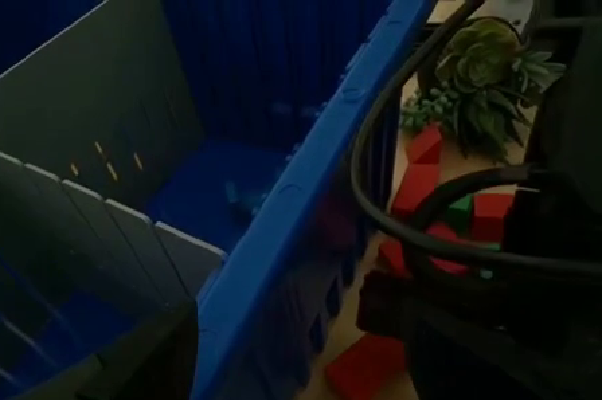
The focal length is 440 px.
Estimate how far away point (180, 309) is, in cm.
10.0
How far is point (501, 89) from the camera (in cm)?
40.5
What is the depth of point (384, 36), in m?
0.21
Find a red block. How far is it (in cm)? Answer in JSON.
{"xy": [364, 368], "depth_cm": 28.9}
